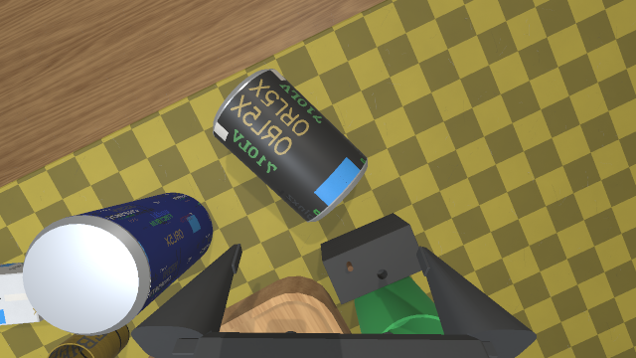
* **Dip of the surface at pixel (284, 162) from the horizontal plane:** 17°
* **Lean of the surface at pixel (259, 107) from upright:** 81°
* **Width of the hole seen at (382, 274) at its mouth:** 0.9 centimeters
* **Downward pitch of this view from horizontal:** 85°
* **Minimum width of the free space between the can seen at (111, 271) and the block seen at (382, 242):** 10.6 centimeters
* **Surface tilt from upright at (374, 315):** 1°
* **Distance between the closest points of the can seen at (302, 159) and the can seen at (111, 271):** 6.4 centimeters
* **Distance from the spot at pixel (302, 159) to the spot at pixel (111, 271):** 13.2 centimeters
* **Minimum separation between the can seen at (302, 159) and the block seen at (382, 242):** 3.3 centimeters
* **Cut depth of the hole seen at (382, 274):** 1.0 centimeters
